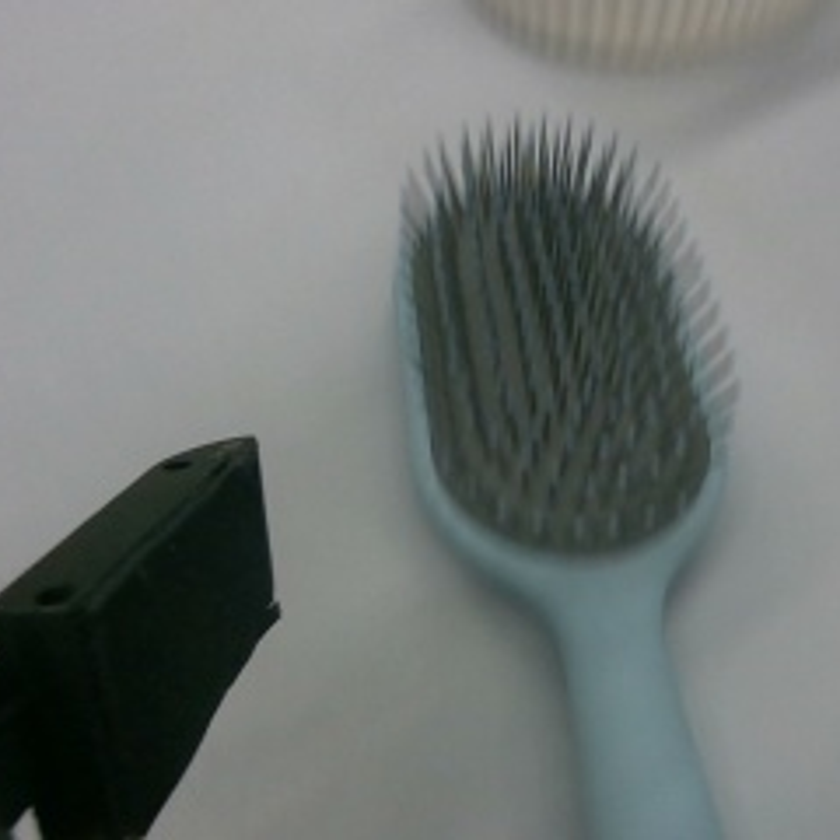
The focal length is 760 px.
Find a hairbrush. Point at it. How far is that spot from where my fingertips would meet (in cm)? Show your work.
Where the fingertips would meet: at (589, 470), depth: about 11.4 cm
Hairbrush: at (565, 341), depth: about 19.3 cm
Forward = object depth - fingertip depth = 19.3 - 11.4 = 7.9 cm
Right of the fingertips: about 0.0 cm
Down from the fingertips: about -2.8 cm
Distance = sqrt(forward^2 + right^2 + down^2) = sqrt(7.9^2 + 0.0^2 + (-2.8)^2) = 8.4 cm
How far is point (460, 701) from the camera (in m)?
0.163
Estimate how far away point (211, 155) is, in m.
0.250
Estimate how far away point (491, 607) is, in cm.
17.4
